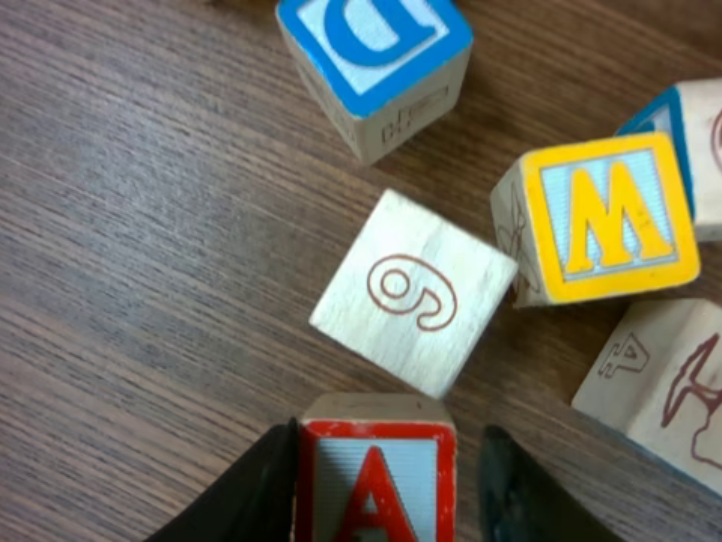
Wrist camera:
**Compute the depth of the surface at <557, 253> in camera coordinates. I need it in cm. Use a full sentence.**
The estimated depth of the surface at <557, 253> from the camera is 9.0 centimetres.

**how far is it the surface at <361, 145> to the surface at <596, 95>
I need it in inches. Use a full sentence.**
The 3D distance between the surface at <361, 145> and the surface at <596, 95> comes to 2.6 inches.

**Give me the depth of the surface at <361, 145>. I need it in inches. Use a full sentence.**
Relative to the camera, the surface at <361, 145> sits at a depth of 4.3 inches.

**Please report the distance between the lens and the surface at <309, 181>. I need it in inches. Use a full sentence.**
Along the camera's viewing axis, the surface at <309, 181> is 5.0 inches out.

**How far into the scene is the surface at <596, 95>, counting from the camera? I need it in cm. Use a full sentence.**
Measured from the camera, the surface at <596, 95> is 12.4 centimetres away.

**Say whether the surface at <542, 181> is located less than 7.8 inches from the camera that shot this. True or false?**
true

